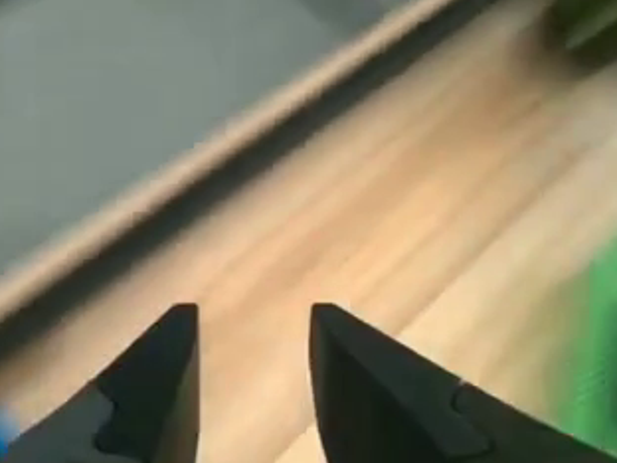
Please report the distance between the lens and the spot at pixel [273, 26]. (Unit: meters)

I'd estimate 1.61 m.

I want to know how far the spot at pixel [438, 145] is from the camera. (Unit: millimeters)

Around 455 mm.

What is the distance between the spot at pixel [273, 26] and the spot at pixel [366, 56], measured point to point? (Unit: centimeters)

About 123 cm apart.

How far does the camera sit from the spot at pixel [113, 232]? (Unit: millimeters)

It's roughly 344 mm from the lens.

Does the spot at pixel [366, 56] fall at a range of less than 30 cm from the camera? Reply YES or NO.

NO

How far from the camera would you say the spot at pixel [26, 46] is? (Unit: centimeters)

The spot at pixel [26, 46] sits about 139 cm away.

